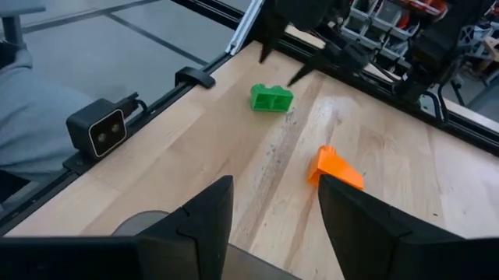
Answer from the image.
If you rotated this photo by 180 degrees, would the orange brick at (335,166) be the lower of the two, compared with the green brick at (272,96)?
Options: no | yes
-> no
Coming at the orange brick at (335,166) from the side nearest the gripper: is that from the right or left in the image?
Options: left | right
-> left
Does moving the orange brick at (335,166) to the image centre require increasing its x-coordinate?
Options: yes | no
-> no
